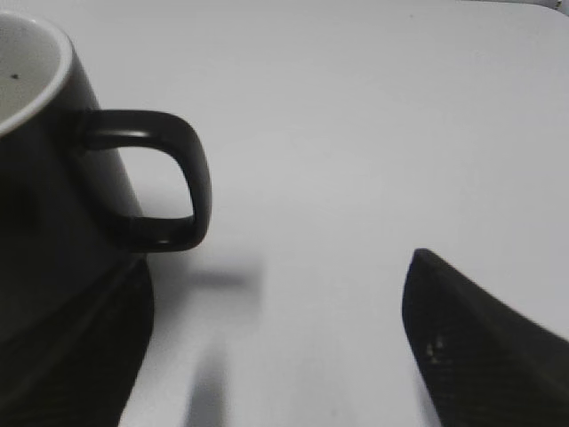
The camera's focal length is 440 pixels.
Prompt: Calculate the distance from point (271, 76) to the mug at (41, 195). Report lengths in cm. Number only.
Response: 18.4

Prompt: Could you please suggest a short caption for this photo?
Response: A gripper approaches a black mug on a white surface.

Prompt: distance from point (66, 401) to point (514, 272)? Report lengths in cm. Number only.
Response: 16.9

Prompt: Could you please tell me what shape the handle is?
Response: The handle is a squared-off loop with rounded corners.

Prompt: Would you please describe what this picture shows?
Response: A black mug with a pale interior stands at the left on a plain white surface, with two dark gripper fingers reaching in from the bottom of the view.

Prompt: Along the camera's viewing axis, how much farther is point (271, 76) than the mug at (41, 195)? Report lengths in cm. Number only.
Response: 16.0

